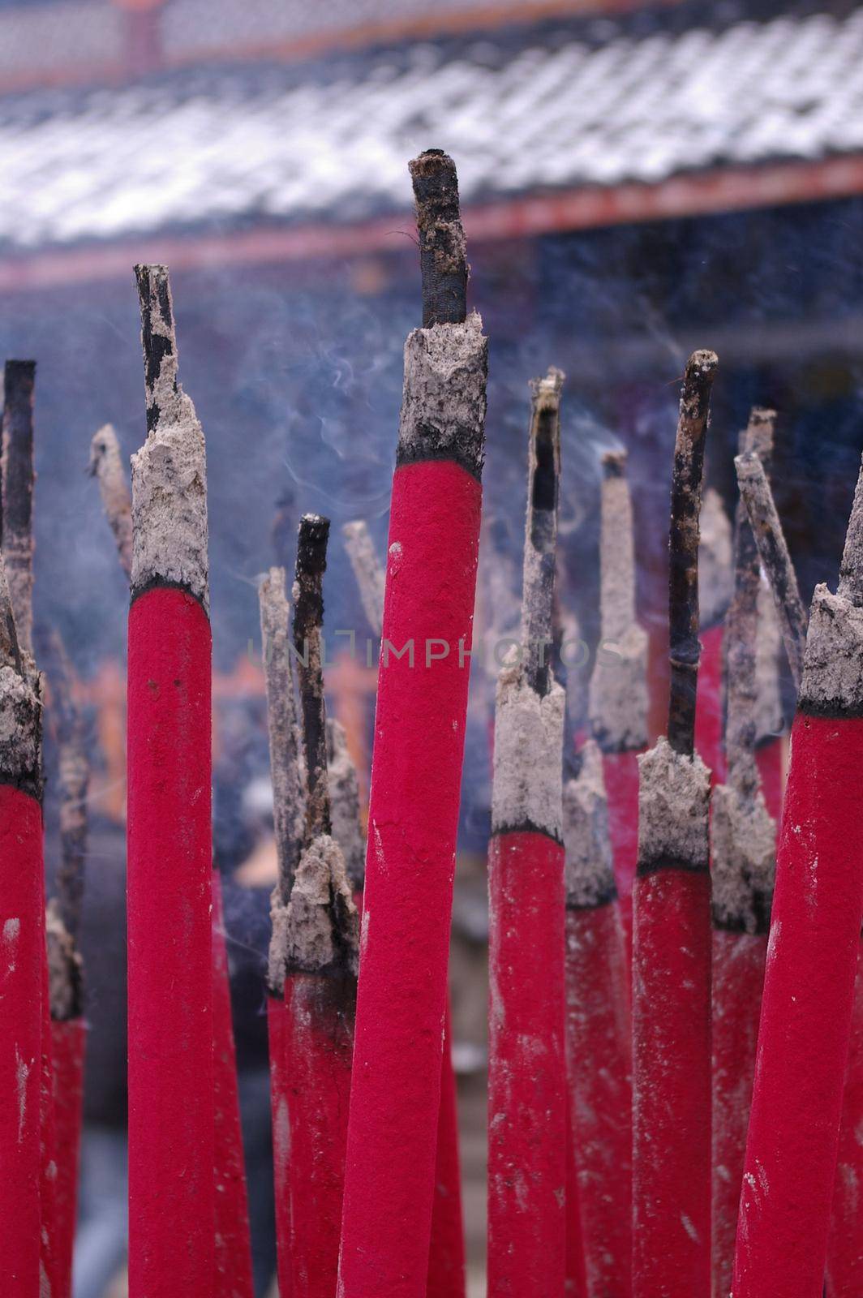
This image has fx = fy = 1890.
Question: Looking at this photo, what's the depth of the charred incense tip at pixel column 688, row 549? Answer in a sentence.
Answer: Seen from the camera, the charred incense tip at pixel column 688, row 549 lies at a depth of 19.7 inches.

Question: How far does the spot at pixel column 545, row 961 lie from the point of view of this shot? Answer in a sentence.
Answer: The camera sees the spot at pixel column 545, row 961 at a depth of 20.0 inches.

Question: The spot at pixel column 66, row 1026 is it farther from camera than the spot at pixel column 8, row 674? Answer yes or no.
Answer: Yes

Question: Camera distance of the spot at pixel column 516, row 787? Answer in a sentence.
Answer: In this image, the depth of the spot at pixel column 516, row 787 is roughly 20.3 inches.

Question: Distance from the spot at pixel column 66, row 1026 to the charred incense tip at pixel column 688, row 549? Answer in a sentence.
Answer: A straight line from the charred incense tip at pixel column 688, row 549 to the spot at pixel column 66, row 1026 would be 10.4 inches long.

